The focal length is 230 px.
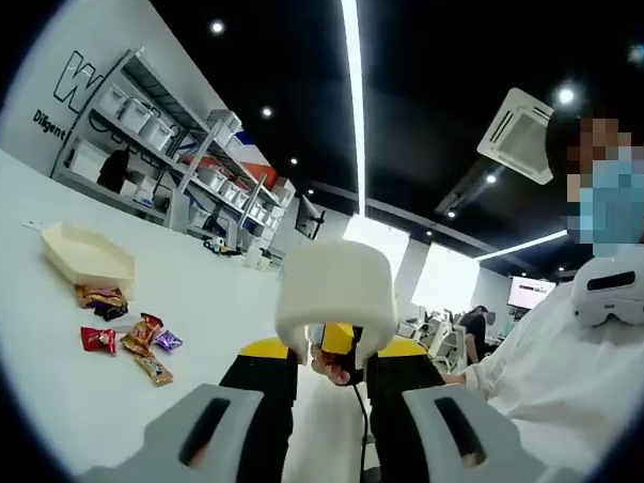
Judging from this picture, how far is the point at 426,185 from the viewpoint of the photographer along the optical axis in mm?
3620

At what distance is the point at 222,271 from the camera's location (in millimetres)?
797

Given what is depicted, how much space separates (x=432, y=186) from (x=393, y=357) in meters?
4.112

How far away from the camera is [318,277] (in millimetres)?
74

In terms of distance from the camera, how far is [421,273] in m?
5.343

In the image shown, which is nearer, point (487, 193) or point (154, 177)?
point (154, 177)

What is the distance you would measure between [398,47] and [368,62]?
1.316ft

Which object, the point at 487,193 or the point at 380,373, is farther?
the point at 487,193

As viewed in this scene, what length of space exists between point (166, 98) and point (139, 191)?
100.4 centimetres

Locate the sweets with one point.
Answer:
(135,338)

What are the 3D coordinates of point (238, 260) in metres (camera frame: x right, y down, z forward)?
(-0.519, 0.117, 1.336)

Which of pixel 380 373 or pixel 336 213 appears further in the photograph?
pixel 336 213

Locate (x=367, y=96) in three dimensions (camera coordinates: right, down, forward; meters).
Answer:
(0.532, -1.721, 2.247)

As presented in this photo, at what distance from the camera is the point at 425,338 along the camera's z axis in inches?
160.29

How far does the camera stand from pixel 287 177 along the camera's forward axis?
17.266 ft

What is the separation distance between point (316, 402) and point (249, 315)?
0.290 metres

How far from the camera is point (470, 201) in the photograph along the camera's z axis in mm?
3296

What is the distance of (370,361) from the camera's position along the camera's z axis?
3.26 inches
